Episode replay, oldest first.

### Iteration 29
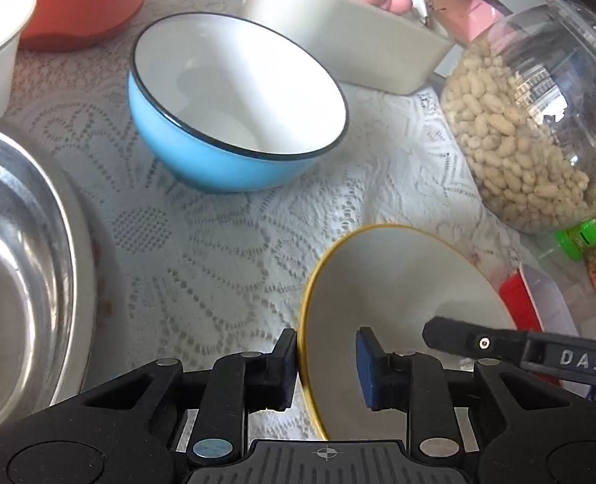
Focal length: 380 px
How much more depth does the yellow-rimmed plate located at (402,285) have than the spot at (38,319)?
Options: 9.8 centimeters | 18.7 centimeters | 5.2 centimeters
5.2 centimeters

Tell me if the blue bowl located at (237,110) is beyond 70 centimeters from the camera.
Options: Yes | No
No

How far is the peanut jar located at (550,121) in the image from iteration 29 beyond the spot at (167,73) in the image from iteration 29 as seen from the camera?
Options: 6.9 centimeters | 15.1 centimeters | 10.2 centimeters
10.2 centimeters

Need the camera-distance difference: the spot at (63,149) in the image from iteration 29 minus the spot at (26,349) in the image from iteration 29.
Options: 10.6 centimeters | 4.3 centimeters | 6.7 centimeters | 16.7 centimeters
6.7 centimeters


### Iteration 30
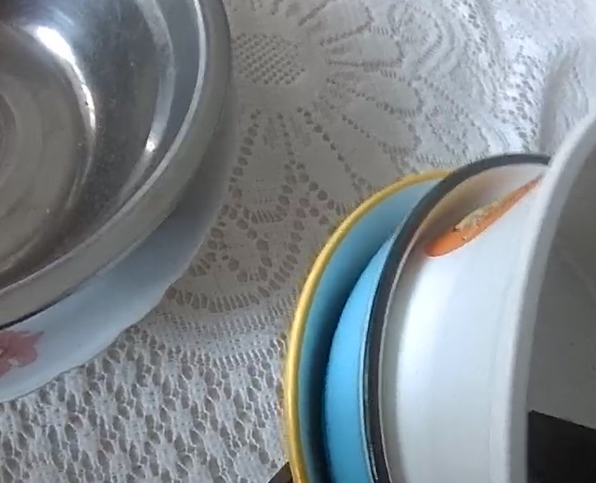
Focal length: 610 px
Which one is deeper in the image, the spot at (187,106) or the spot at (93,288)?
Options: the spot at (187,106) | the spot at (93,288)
the spot at (187,106)

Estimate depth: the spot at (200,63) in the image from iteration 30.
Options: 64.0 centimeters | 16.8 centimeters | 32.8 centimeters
16.8 centimeters

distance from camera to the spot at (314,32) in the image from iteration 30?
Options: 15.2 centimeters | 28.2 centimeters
28.2 centimeters

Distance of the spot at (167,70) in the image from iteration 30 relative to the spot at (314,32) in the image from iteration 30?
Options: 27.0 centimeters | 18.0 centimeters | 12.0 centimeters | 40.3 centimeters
12.0 centimeters

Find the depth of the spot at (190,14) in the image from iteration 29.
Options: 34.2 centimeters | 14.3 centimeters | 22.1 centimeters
22.1 centimeters

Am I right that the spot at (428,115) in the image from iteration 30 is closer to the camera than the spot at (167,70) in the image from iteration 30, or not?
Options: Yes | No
No

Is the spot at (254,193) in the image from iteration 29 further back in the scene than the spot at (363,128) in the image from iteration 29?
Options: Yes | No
No

